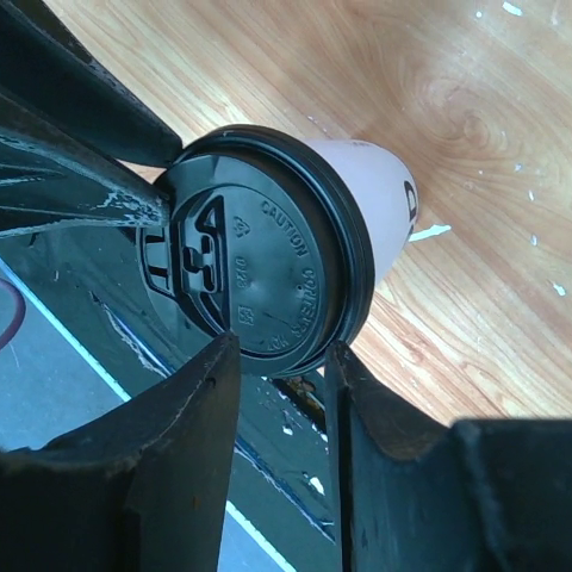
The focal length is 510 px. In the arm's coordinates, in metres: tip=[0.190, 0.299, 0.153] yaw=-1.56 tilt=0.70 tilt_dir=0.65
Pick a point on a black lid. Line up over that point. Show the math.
Black lid: pixel (259, 261)
Spot straight below the gripper: (303, 326)
Offset right in the image ≈ -0.017 m
Offset up in the image ≈ 0.019 m
Image right, in the arm's axes = (cos(yaw), sin(yaw)) = (cos(-1.56), sin(-1.56)) = (0.011, -1.000)
Image up, in the arm's axes = (-sin(yaw), cos(yaw)) = (1.000, 0.011)
Move = offset right × image right + offset up × image up = -0.017 × (0.011, -1.000) + 0.019 × (1.000, 0.011) = (0.019, 0.017) m
Target = tip + move = (0.190, 0.299) + (0.019, 0.017) = (0.209, 0.316) m
Distance to move = √(0.019² + 0.017²) = 0.025 m
Lined up to begin with (within 0.02 m)? 0.025 ≥ 0.02, so no
